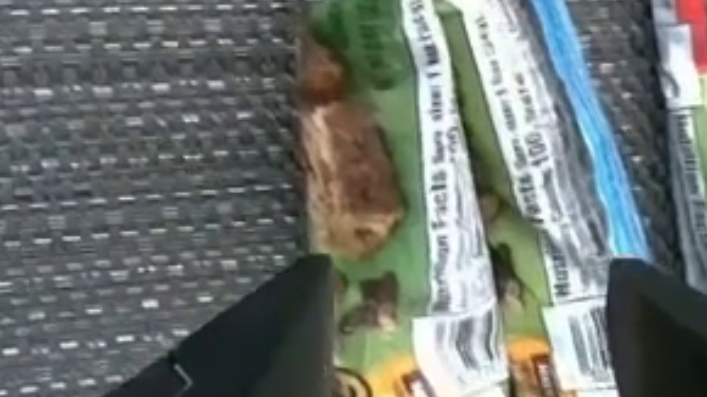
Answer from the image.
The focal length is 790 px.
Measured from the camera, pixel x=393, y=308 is 149 millimeters away.
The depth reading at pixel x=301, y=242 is 164 millimeters.
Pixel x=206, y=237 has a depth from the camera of 160 millimeters.
